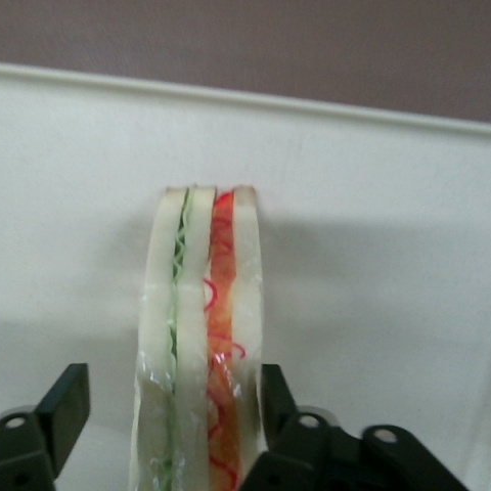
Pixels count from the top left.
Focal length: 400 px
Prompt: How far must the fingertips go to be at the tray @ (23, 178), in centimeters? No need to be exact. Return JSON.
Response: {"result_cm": 13}

